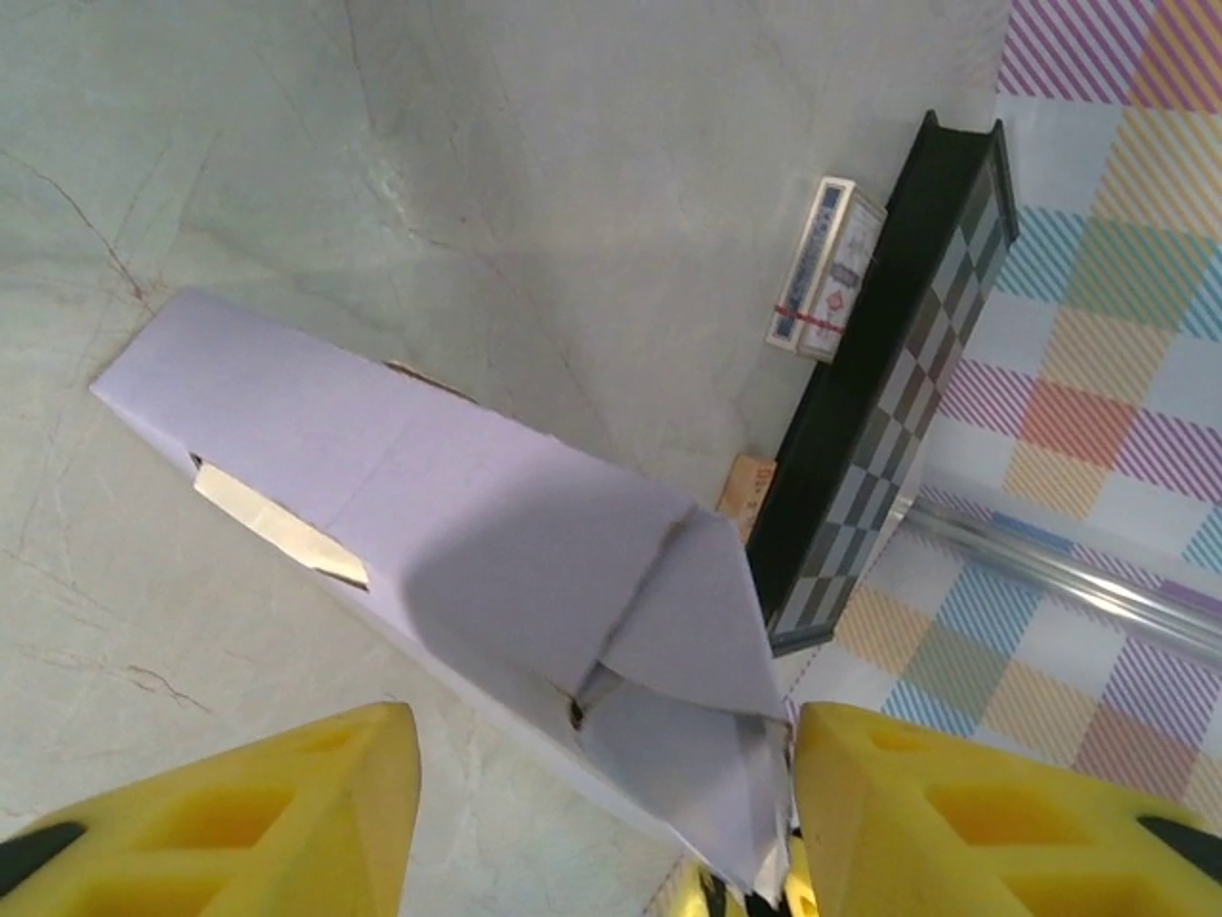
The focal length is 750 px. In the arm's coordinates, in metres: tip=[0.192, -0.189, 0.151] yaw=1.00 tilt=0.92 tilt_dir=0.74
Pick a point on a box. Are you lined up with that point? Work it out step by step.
Box: at (842, 230)
Spot straight below the gripper: (167, 435)
Error right in the picture ≈ 0.326 m
Error up in the picture ≈ -0.057 m (measured in the arm's xy plane; from this camera angle, the point appears above the landing spot)
Picture right, in the arm's axes = (cos(yaw), sin(yaw)) = (cos(1.00), sin(1.00)) = (0.540, 0.841)
Picture up, in the arm's axes = (-sin(yaw), cos(yaw)) = (-0.841, 0.540)
Move = error right * picture right + error up * picture up = 0.326 * (0.540, 0.841) + (-0.057) * (-0.841, 0.540) = (0.224, 0.243) m
Goal = tip + move = (0.192, -0.189) + (0.224, 0.243) = (0.416, 0.054) m
Distance to move = sqrt(0.224^2 + 0.243^2) = 0.330 m
Lined up (within 0.02 m)? 0.330 >= 0.02, so no
